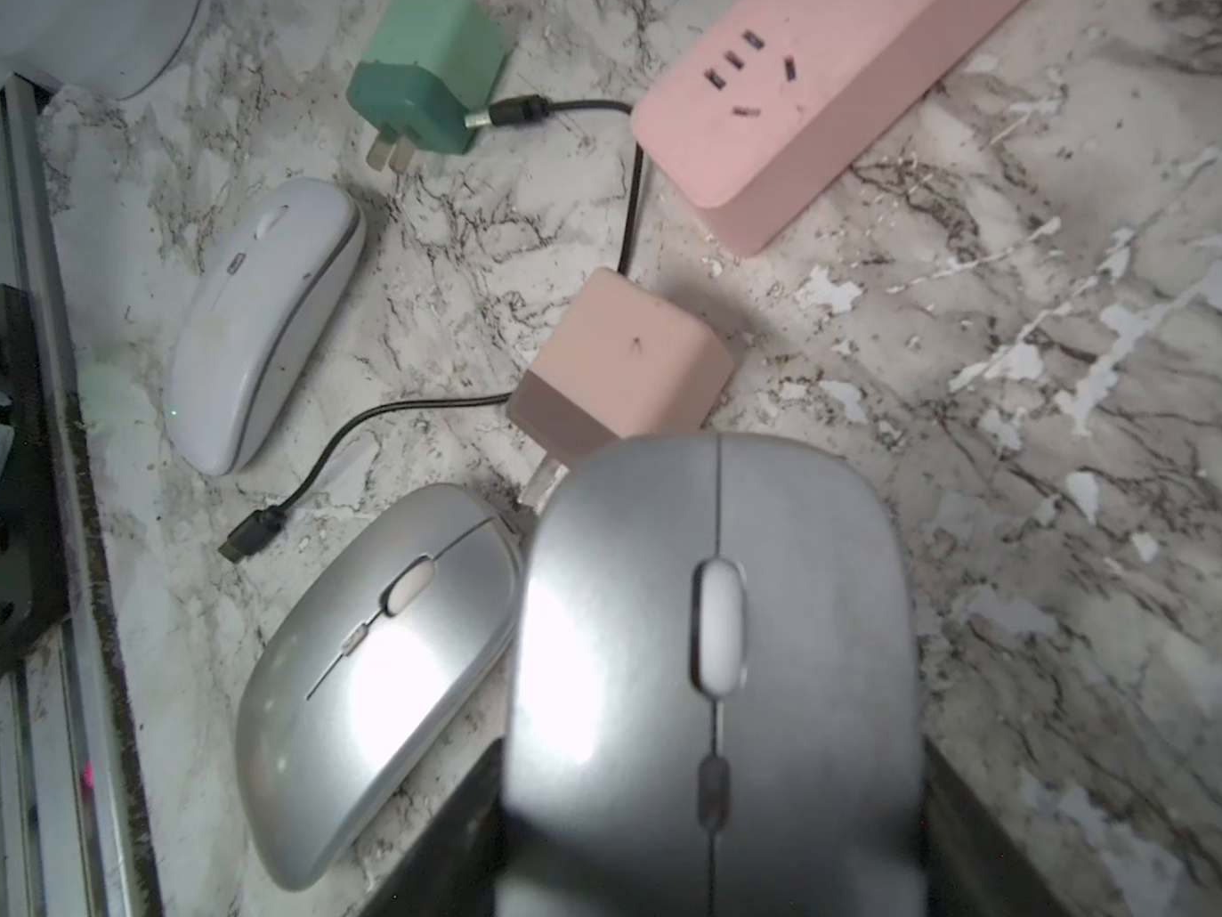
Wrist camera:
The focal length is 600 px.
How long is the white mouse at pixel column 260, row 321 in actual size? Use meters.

About 0.109 m.

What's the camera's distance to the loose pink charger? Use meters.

About 0.143 m.

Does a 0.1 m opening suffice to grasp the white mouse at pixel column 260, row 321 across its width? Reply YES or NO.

YES.

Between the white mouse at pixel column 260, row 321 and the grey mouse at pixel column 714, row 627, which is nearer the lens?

The grey mouse.

